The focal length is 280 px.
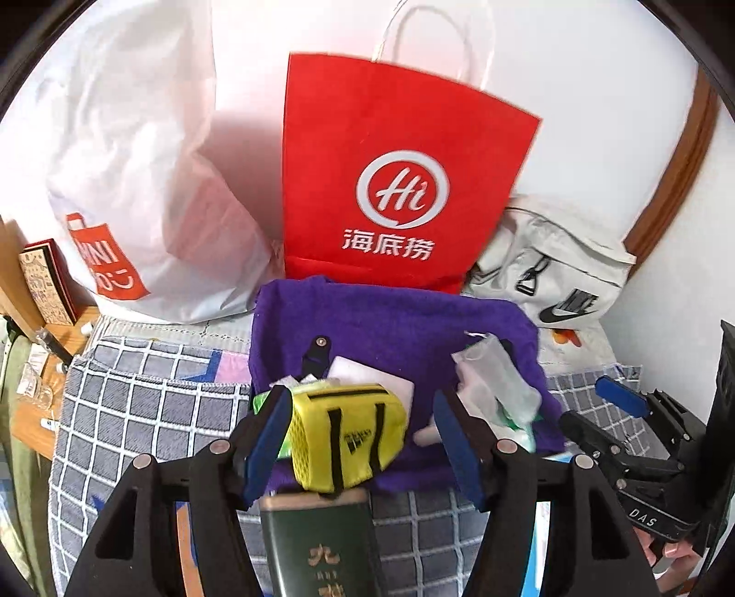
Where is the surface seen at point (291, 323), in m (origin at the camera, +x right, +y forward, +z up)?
(-0.079, 0.303, -0.005)

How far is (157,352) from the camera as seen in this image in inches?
10.01

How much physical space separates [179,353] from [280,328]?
12.1 centimetres

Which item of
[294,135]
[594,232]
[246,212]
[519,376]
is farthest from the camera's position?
[594,232]

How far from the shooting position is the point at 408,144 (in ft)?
0.67

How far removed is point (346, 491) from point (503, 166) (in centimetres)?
30.7

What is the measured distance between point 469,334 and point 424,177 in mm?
209

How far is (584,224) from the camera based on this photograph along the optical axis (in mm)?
328

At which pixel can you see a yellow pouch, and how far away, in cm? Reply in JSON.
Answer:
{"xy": [349, 432], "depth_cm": 17.8}

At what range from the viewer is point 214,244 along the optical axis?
0.22m

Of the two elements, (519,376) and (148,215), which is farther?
(519,376)

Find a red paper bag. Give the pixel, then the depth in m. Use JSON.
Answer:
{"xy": [395, 184], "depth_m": 0.236}

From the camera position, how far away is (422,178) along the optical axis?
23.1 cm

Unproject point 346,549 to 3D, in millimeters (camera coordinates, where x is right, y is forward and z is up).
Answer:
(-12, 145, -157)

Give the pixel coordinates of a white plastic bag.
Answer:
(129, 184)

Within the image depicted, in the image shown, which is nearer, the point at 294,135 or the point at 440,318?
the point at 294,135

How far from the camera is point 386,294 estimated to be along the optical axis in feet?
1.07

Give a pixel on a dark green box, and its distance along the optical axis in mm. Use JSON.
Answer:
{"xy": [317, 542], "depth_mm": 145}

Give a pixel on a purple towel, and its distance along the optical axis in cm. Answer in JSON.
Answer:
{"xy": [391, 322], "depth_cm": 33.9}

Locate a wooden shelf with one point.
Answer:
(28, 294)

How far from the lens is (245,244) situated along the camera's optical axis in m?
0.27

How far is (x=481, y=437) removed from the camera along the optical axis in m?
0.08

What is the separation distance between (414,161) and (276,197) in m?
0.20
